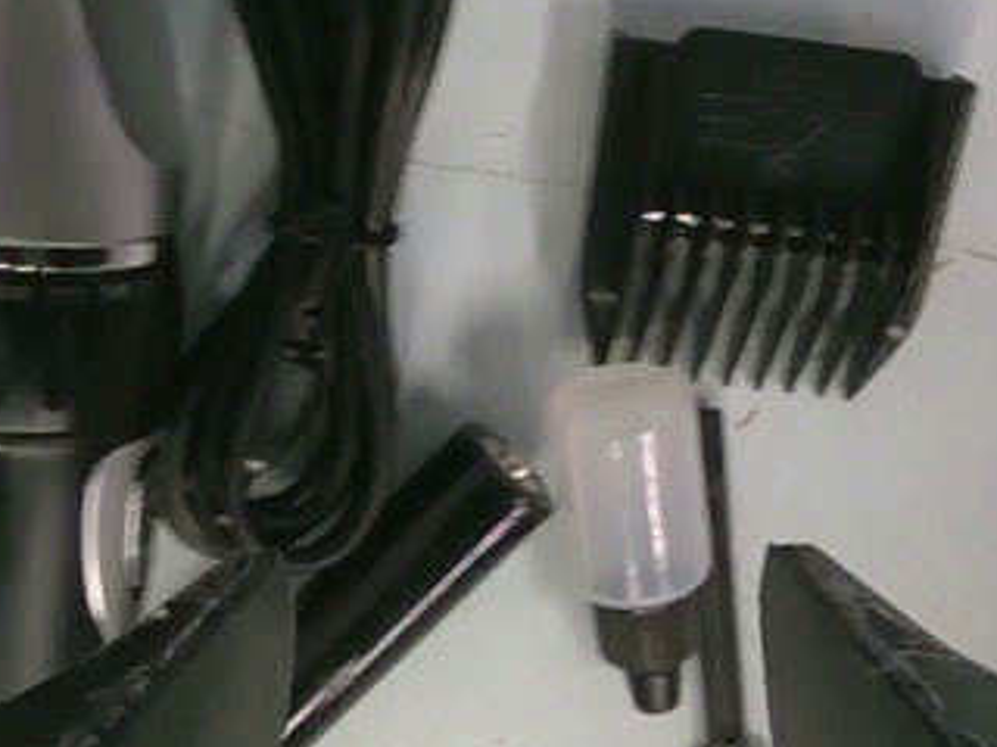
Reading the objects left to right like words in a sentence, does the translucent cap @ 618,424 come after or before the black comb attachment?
Before.

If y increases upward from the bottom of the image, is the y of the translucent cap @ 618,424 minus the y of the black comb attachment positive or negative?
Negative.

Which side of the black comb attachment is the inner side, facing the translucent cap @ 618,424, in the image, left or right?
Left.

